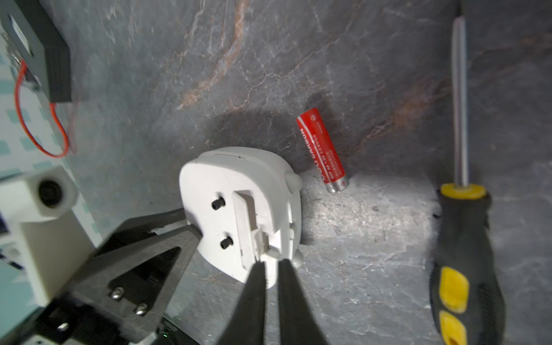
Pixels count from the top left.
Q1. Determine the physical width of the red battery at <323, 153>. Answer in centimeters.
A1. Approx. 1.3 centimeters

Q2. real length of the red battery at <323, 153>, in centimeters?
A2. Approx. 4.7 centimeters

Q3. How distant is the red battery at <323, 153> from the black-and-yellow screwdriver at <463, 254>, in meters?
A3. Approx. 0.075 meters

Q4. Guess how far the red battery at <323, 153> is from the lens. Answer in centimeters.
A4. Approx. 11.1 centimeters

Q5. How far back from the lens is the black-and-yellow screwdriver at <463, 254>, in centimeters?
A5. Approx. 8.6 centimeters

